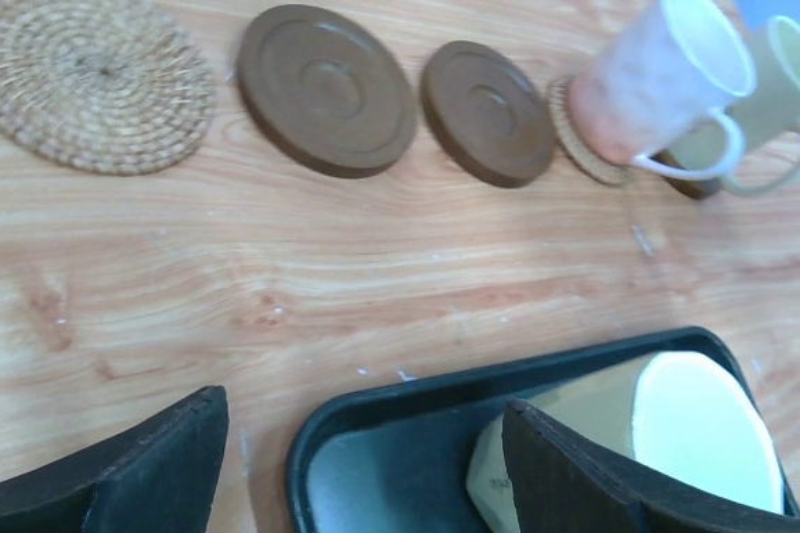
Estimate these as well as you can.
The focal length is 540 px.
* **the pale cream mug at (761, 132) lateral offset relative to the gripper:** 30.2 cm right
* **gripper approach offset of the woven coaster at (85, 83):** 16.1 cm
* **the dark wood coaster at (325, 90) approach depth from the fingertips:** 22.1 cm
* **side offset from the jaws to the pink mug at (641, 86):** 17.8 cm right
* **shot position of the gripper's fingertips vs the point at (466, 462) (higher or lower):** higher
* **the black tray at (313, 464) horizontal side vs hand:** left
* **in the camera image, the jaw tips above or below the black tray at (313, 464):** above
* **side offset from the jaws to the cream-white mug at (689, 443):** 12.0 cm right
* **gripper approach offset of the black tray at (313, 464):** 3.0 cm
